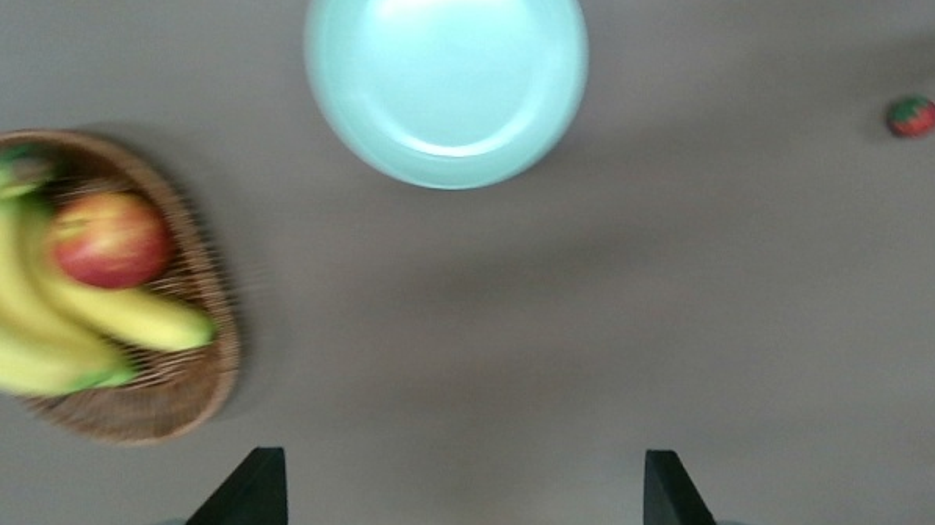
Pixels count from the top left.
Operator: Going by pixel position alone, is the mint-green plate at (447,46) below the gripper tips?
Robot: No.
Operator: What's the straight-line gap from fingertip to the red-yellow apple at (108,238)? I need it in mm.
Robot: Something like 407 mm.
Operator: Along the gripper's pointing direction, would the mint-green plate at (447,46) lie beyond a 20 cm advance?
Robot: yes
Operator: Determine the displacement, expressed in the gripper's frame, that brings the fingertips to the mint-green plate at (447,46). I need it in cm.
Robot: It's 3.5 cm to the left, 17.7 cm up and 31.6 cm forward.
